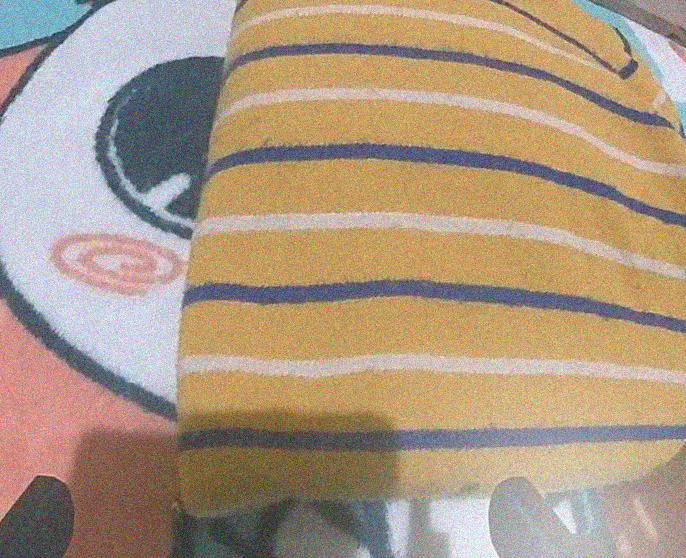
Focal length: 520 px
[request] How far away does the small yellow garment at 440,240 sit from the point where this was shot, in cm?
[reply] About 14.5 cm
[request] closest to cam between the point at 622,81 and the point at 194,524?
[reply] The point at 194,524
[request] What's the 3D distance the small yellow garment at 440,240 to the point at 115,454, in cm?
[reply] About 11.9 cm
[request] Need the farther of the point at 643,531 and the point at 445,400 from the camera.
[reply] The point at 643,531
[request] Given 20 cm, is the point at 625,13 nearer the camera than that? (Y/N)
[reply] N
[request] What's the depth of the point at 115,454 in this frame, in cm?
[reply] About 14.3 cm
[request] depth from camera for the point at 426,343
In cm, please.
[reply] About 13.4 cm
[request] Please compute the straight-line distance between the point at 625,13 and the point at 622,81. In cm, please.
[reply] About 19.6 cm
